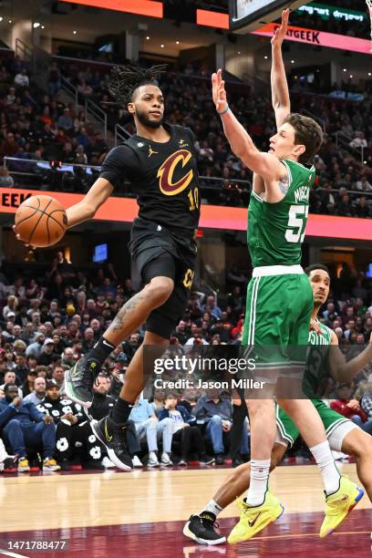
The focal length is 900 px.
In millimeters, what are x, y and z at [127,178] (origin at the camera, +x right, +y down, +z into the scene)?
(-401, -688, 6125)

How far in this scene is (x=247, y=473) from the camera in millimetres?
6234

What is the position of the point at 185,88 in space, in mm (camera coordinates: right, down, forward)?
(-15, -6294, 29703)

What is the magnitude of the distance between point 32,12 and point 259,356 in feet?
85.7

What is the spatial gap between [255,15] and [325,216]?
1719 cm

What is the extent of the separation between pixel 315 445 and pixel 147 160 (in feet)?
7.17

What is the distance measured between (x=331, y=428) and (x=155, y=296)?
4.83 feet

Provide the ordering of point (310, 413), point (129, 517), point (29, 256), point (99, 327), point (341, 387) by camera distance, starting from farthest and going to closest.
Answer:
point (29, 256) > point (99, 327) > point (341, 387) > point (129, 517) > point (310, 413)

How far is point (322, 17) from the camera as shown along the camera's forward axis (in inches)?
1086

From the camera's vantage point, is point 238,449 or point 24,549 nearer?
point 24,549

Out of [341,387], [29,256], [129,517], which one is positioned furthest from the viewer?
[29,256]

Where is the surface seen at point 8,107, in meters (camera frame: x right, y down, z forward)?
(-4.74, -4.60, 24.00)

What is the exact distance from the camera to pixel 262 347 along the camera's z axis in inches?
213

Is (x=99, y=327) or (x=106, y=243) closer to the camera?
(x=99, y=327)

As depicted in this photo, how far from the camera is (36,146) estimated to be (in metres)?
22.8

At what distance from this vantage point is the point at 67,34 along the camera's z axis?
32.3 metres

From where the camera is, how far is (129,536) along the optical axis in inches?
253

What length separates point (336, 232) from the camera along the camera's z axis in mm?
25609

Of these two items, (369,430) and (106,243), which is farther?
(106,243)

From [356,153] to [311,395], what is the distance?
26.0 m

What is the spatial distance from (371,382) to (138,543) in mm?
8648

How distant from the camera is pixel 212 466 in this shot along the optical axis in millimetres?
13844

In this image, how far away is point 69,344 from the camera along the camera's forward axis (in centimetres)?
1669
